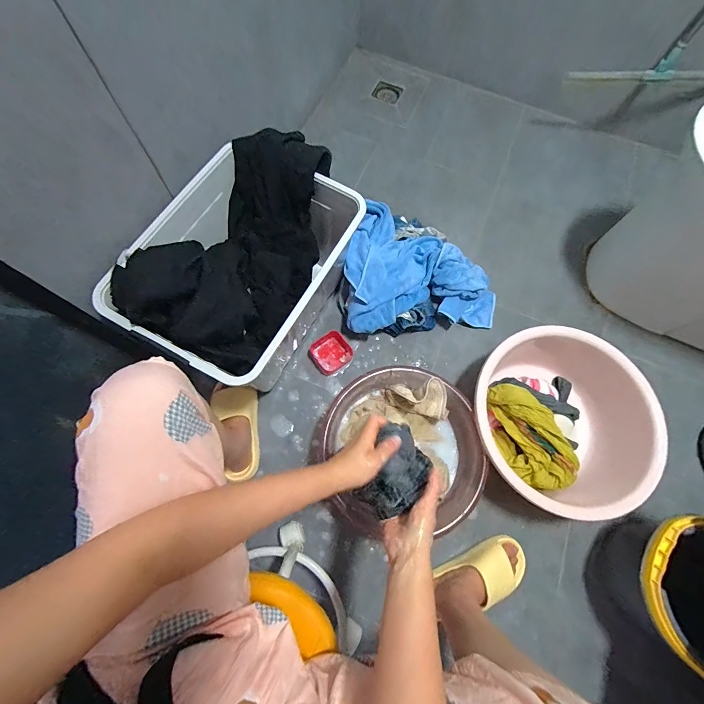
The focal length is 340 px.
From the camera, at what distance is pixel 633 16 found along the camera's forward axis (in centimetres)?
86.0

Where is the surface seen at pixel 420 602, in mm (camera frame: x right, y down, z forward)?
(76, 278, 372)

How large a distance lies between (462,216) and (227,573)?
3.372 ft

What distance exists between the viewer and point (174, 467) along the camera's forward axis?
0.357m

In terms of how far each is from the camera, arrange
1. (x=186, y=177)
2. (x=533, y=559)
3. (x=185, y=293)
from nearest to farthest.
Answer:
(x=185, y=293)
(x=186, y=177)
(x=533, y=559)

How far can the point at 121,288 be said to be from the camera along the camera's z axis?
55.2cm

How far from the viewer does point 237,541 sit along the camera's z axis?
369mm

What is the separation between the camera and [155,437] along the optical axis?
0.342 m

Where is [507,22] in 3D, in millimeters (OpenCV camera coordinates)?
(451, -958, 975)

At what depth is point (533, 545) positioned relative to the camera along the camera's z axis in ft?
2.455

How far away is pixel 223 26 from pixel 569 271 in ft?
3.242

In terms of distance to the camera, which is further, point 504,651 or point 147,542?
point 504,651

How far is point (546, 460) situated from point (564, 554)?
0.735 ft

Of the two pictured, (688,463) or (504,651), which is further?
(688,463)

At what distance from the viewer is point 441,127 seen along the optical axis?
108.7 centimetres

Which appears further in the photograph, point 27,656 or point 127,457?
point 127,457

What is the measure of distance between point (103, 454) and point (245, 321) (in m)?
0.334

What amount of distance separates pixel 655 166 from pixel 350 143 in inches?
35.61

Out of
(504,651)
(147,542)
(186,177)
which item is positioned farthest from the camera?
(186,177)

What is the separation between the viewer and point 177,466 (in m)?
0.359

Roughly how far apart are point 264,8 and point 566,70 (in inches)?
34.42

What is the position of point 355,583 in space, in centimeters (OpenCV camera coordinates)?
(0.8, 47.9, 69.6)

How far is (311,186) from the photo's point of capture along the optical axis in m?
0.670
